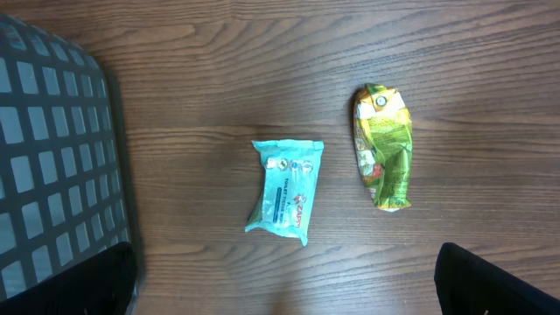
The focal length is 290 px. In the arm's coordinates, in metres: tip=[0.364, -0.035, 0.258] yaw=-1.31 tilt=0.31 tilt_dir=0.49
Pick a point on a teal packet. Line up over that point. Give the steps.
Teal packet: pixel (290, 157)
Where the gripper would land: (294, 154)
Offset right in the picture ≈ -0.005 m
Offset up in the picture ≈ -0.003 m
Picture right, in the arm's axes = (cos(yaw), sin(yaw)) = (cos(-1.31), sin(-1.31)) = (0.258, -0.966)
Picture up, in the arm's axes = (-sin(yaw), cos(yaw)) = (0.966, 0.258)
Move = offset right × picture right + offset up × picture up = -0.005 × (0.258, -0.966) + (-0.003) × (0.966, 0.258) = (-0.004, 0.004) m
New position = tip + move = (0.364, -0.035) + (-0.004, 0.004) = (0.360, -0.031) m
Distance to move = √((-0.004)² + 0.004²) = 0.006 m
Already lined up (within 0.02 m)? 0.006 < 0.02, so yes
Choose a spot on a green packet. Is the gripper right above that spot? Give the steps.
Green packet: pixel (381, 115)
Where the gripper would land: (294, 154)
Offset right in the picture ≈ 0.089 m
Offset up in the picture ≈ 0.048 m
Picture right, in the arm's axes = (cos(yaw), sin(yaw)) = (cos(-1.31), sin(-1.31)) = (0.258, -0.966)
Picture up, in the arm's axes = (-sin(yaw), cos(yaw)) = (0.966, 0.258)
Move = offset right × picture right + offset up × picture up = 0.089 × (0.258, -0.966) + 0.048 × (0.966, 0.258) = (0.069, -0.074) m
New position = tip + move = (0.364, -0.035) + (0.069, -0.074) = (0.433, -0.109) m
Distance to move = √(0.069² + (-0.074)²) = 0.101 m
Lined up (within 0.02 m)? 0.101 ≥ 0.02, so no
